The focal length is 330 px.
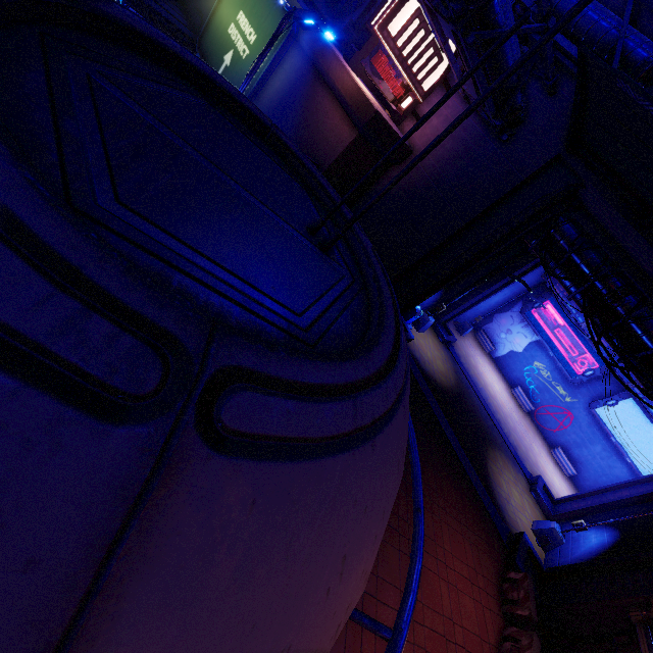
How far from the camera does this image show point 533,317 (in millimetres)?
29188

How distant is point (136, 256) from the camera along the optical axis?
1.55 metres

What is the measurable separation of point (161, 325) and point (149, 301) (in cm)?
12

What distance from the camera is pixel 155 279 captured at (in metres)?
1.56

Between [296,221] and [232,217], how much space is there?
891mm

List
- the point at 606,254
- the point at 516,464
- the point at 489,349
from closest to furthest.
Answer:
the point at 606,254, the point at 516,464, the point at 489,349

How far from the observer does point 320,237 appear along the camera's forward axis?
11.0 feet

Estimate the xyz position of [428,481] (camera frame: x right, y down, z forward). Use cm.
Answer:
(363, 553, 1169)

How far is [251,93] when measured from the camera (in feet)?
53.9

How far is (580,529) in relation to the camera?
15.1m

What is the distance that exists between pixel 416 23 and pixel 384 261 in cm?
845

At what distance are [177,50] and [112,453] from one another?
11.5 ft

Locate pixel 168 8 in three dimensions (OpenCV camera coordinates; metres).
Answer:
(-9.96, -20.08, 20.62)

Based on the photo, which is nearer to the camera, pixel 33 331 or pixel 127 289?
pixel 33 331

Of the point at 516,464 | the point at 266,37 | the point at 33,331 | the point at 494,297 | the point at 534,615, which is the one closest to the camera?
the point at 33,331

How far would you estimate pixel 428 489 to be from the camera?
11.4m

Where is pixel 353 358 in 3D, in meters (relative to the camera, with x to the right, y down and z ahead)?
(0.18, 0.22, 2.20)

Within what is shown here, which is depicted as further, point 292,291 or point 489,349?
point 489,349

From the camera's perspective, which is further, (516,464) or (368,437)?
(516,464)

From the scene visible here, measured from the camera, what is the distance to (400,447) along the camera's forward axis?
273 centimetres

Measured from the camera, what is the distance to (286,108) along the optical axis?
627 inches

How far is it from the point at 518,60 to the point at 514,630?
14.2 metres

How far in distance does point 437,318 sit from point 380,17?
1625cm
